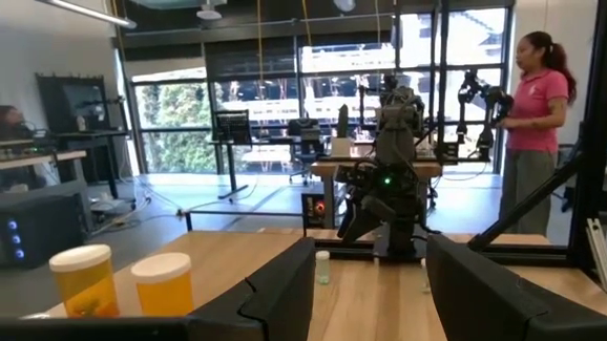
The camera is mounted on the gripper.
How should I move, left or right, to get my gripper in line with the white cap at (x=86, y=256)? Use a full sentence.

In the photo, the white cap at (x=86, y=256) is found to the left of the gripper.

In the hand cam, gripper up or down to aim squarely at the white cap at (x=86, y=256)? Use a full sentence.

To point straight at the white cap at (x=86, y=256), the robot's hand shifts in its camera picture down.

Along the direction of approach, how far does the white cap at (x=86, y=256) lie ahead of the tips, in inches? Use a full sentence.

For the fingertips to be even with the white cap at (x=86, y=256), the arm must advance 6.7 in.

